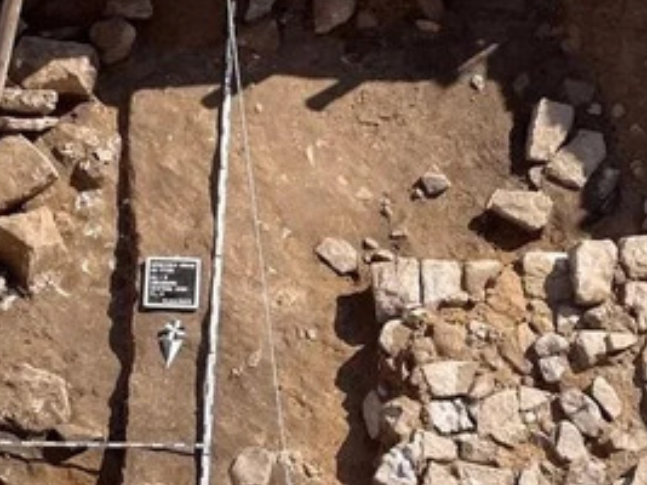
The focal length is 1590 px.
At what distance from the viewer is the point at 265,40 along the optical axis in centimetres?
911

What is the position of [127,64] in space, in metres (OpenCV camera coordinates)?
(-1.11, -1.01, 9.07)

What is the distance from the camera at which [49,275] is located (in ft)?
27.7

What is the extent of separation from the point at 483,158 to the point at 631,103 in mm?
930

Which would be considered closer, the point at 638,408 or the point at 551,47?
the point at 638,408

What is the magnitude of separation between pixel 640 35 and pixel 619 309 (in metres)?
1.97

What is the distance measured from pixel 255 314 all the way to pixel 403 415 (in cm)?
101

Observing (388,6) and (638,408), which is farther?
(388,6)

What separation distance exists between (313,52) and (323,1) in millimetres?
293

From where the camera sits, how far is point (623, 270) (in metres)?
8.15

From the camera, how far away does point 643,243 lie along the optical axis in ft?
26.9

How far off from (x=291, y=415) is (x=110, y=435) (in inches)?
37.0

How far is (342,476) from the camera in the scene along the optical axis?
7.92 m

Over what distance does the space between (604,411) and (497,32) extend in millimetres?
2535

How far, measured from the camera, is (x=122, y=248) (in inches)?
337

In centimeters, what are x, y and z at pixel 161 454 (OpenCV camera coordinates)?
(-81, 106, 788)

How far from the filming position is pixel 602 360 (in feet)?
26.0

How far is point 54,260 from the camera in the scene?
27.8 ft

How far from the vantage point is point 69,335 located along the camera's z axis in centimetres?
832

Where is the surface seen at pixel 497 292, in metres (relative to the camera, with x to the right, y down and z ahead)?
(0.89, 0.26, 8.19)
